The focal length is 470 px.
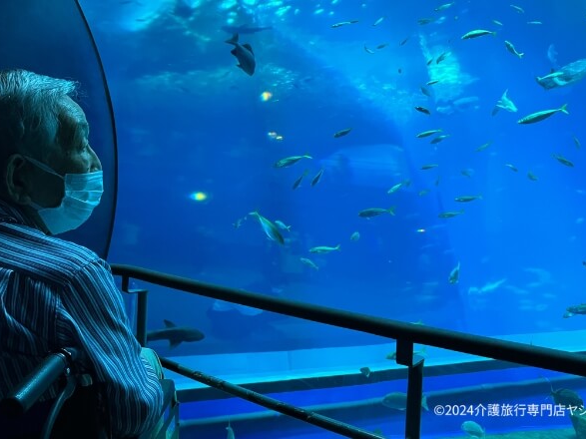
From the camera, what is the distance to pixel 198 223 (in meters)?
20.4

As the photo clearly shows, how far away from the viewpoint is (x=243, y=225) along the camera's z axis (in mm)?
20672

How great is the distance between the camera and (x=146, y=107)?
18846 mm

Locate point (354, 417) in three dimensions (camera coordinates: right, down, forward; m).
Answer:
(1.05, 3.36, 8.07)

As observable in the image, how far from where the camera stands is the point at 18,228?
953 mm

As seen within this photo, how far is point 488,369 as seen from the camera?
958 centimetres

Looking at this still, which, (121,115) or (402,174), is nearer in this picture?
(121,115)

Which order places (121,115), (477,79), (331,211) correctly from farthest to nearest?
(477,79) > (331,211) > (121,115)

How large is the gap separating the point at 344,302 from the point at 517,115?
19.3 m

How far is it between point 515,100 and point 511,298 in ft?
43.7

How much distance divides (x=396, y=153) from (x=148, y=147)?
43.1ft

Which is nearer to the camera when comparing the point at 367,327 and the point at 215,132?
the point at 367,327

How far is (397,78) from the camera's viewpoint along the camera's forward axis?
27295 millimetres

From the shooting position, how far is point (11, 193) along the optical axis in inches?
39.9

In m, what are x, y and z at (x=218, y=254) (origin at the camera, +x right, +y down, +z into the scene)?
(-3.13, 1.48, 19.71)

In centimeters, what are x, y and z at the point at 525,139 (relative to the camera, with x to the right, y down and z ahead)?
(1601, -554, 3303)

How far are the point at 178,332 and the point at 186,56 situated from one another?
49.8ft

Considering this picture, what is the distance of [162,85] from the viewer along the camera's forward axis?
19.3m

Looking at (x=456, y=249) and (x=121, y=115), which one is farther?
(x=456, y=249)

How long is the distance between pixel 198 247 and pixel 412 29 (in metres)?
17.9

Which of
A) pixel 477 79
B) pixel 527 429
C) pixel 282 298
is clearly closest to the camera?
pixel 282 298

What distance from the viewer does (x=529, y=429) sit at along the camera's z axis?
9215 mm

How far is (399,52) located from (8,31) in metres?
27.0
